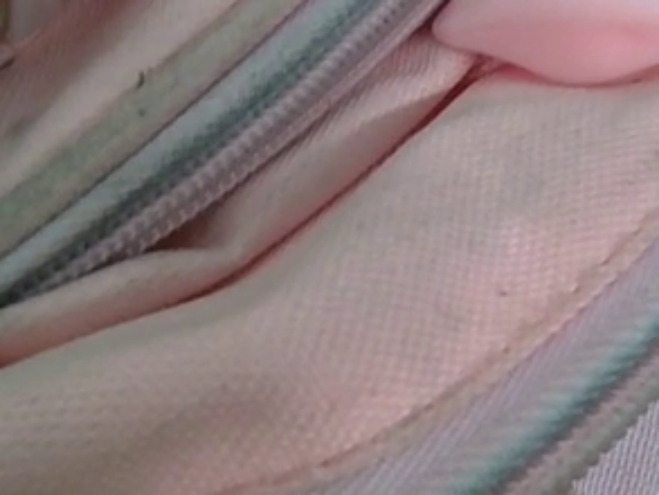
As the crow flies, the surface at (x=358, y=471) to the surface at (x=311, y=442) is 5 mm.
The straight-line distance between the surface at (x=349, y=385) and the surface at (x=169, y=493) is 18 mm.
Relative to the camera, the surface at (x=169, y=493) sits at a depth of 75 mm.
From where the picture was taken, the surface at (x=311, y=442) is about 76 mm away.
